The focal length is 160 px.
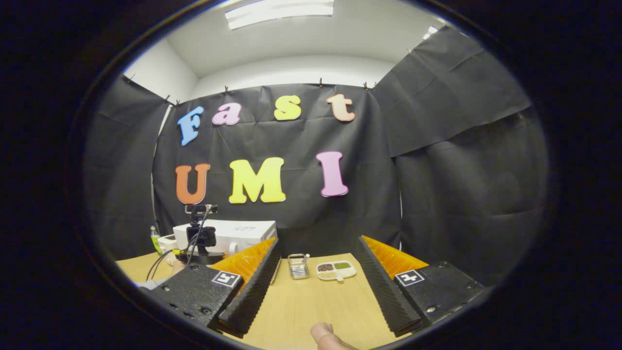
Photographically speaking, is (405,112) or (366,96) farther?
(366,96)

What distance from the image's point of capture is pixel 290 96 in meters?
1.067

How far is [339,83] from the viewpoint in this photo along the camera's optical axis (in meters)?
1.150

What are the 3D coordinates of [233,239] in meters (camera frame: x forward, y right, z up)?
(0.466, -0.285, -0.250)

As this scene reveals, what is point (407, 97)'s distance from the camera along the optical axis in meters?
0.745

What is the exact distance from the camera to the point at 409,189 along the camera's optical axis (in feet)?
2.726

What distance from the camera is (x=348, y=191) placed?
0.954 metres

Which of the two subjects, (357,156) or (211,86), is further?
(211,86)

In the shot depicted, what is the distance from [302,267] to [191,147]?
1146 millimetres

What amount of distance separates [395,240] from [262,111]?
1419 millimetres

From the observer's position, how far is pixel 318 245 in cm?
87.9

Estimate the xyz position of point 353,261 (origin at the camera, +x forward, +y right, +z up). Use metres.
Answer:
(0.659, 0.202, -0.469)

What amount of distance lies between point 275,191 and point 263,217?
19.7 centimetres

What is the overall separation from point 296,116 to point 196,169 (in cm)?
83.3

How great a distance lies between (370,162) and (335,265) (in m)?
0.746

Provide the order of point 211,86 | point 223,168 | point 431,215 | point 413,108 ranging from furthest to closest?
point 211,86 → point 223,168 → point 413,108 → point 431,215

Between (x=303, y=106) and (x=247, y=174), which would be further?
(x=303, y=106)

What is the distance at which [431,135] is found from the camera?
2.064 ft

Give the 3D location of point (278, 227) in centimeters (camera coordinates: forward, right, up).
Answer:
(88.4, -20.5, -33.8)

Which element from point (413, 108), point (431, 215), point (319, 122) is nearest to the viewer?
point (431, 215)

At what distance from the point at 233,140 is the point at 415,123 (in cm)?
118.2

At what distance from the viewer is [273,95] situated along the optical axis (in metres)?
1.060

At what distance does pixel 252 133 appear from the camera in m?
0.988
